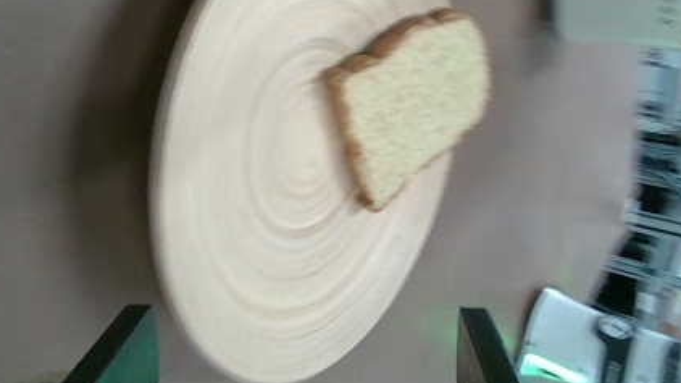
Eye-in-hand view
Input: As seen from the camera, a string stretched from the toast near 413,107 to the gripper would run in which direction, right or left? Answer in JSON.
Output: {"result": "left"}
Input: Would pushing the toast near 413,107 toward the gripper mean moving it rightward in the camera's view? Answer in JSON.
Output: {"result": "no"}
